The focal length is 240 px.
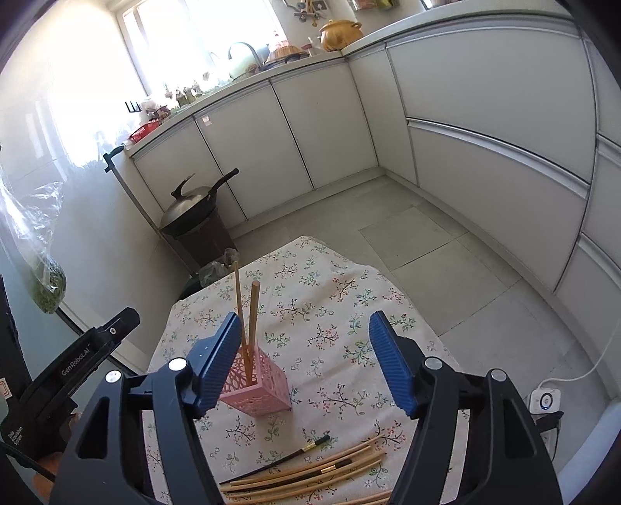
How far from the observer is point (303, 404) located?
305 mm

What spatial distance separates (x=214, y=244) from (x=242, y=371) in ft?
2.658

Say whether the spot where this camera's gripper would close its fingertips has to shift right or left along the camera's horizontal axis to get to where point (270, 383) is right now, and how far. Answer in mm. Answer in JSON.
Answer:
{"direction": "left", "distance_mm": 49}

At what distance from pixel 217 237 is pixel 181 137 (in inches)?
21.34

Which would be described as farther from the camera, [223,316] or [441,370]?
[223,316]

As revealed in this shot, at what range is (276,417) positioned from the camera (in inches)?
11.78

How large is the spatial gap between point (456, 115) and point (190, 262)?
1.199 meters

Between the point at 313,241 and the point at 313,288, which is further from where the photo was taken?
the point at 313,241

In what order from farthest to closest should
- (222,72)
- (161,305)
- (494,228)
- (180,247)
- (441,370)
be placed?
(222,72)
(180,247)
(161,305)
(494,228)
(441,370)

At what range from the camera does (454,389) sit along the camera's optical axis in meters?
0.060

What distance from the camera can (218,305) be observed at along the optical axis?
1.738ft

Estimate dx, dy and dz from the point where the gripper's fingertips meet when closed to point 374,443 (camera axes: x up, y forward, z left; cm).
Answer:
(-20.2, 9.9, -8.6)

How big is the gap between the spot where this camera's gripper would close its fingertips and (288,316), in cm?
32.1

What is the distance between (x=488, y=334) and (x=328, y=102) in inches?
46.03

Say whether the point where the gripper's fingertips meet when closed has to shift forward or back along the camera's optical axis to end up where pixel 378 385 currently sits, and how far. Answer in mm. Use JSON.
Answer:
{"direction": "forward", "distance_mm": 160}

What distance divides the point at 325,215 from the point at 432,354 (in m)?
0.998

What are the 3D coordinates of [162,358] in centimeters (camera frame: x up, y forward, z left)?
(-24.5, 46.3, 34.8)

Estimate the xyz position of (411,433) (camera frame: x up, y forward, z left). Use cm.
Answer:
(-22.3, 21.9, -13.3)

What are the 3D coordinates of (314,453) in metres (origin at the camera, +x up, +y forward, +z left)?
(-0.264, 0.240, -0.010)

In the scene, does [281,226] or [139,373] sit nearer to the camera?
[139,373]

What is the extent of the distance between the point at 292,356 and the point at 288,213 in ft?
3.439

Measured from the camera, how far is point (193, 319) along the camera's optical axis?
524 millimetres

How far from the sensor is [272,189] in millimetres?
1226

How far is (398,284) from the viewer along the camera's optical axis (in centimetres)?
73.3

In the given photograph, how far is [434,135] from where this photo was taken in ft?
2.160

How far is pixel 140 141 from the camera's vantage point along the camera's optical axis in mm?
873

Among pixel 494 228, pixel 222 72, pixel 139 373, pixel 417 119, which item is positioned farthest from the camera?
pixel 222 72
